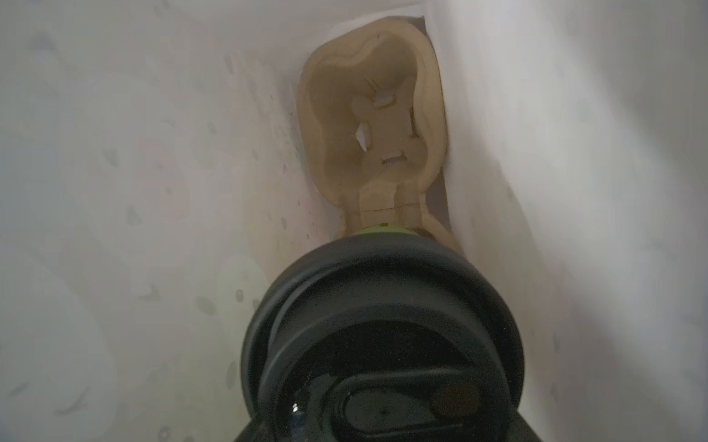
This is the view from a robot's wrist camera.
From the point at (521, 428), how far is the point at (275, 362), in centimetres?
6.5 cm
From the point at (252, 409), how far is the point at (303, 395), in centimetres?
2.0 cm
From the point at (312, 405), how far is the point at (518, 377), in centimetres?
5.7 cm
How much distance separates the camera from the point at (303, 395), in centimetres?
7.3 cm
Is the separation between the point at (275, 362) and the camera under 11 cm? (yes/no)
Yes
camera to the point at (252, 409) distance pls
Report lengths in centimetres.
8.2 cm
